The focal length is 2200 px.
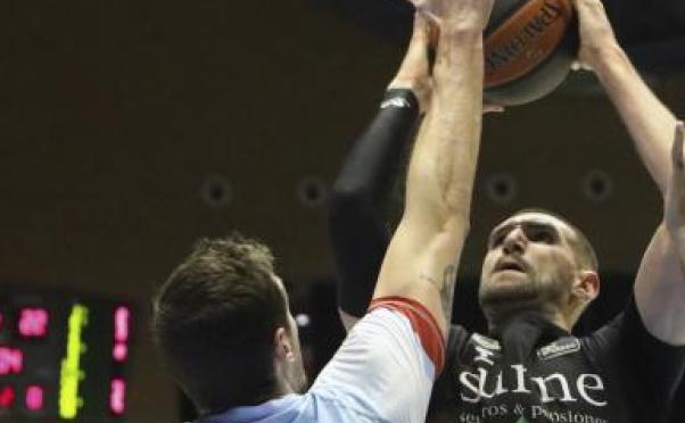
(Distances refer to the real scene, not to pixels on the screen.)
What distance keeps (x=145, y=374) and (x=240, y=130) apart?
7.50 ft

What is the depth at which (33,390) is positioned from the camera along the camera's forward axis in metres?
18.1

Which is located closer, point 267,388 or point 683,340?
point 267,388

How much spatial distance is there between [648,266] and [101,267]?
1497 cm

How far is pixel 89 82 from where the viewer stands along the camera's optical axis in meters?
19.2

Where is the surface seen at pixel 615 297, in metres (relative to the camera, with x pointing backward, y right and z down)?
(-18.50, 2.30, 0.73)

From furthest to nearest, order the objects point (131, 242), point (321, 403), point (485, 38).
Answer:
point (131, 242), point (485, 38), point (321, 403)

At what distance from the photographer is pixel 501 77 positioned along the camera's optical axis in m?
4.51

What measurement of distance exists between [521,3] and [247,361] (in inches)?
55.0

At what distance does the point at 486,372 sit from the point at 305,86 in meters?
15.1

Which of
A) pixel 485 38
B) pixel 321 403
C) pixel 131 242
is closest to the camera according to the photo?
pixel 321 403

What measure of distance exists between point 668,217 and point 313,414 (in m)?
0.80

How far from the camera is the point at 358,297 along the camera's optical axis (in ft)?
13.7

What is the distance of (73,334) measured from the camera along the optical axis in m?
18.4

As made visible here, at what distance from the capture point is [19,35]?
1911 centimetres

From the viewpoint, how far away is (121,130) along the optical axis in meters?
19.3

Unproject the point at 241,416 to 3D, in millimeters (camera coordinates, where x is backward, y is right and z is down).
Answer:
(-3357, -153, 312)

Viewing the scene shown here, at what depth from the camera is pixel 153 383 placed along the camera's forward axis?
19184 mm

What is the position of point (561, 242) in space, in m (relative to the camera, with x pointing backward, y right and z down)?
(-4.68, 0.47, 0.07)

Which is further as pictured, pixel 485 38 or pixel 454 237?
pixel 485 38

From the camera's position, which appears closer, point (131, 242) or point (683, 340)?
point (683, 340)

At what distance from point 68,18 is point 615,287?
5.24 m

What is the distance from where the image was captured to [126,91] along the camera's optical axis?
63.1 feet
